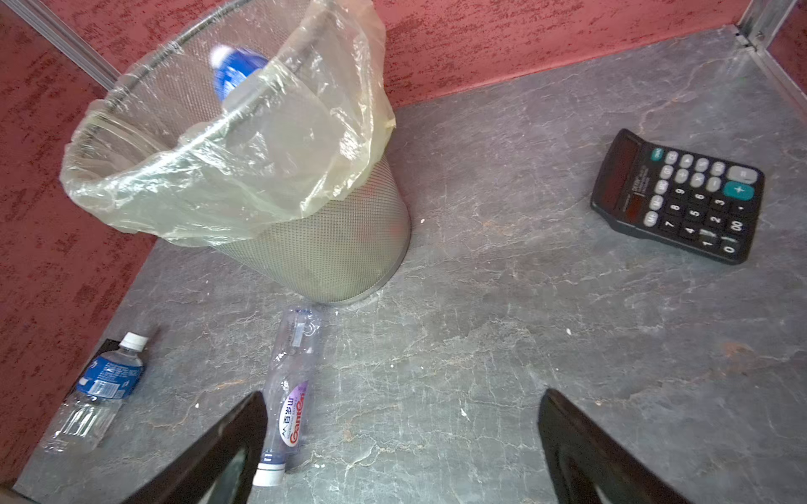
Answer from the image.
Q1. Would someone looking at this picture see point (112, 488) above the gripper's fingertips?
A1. no

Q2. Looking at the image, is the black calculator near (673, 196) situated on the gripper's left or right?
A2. right

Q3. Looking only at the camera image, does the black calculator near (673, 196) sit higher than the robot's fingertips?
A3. yes

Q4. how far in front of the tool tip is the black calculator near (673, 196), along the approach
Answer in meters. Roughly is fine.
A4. around 0.24 m

